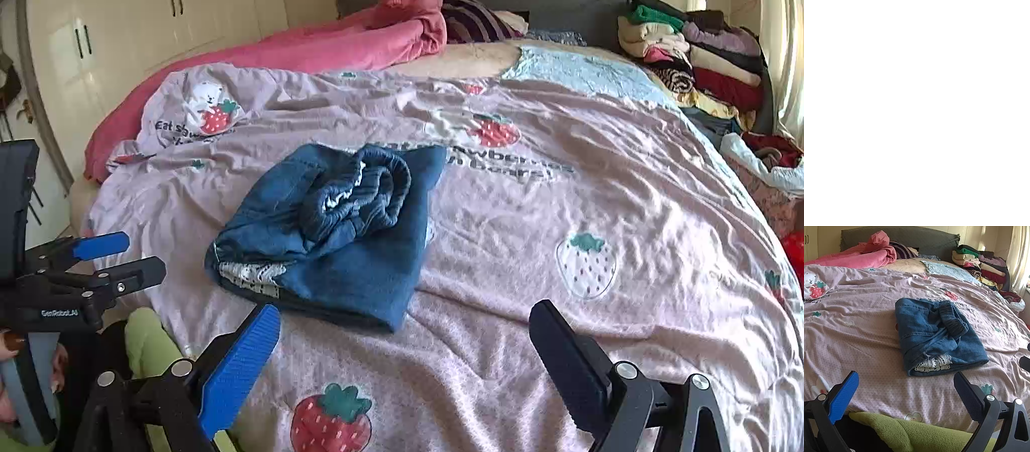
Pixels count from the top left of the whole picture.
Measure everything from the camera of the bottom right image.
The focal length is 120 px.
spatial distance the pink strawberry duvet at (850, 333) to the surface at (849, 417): 17.7 centimeters
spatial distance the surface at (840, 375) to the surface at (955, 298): 48.2 centimeters
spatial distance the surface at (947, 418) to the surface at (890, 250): 128.5 centimeters
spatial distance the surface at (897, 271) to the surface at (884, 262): 38.1 centimeters
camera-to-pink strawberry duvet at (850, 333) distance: 23.4 centimeters
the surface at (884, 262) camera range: 82.8 centimeters
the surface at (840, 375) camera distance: 17.3 centimeters
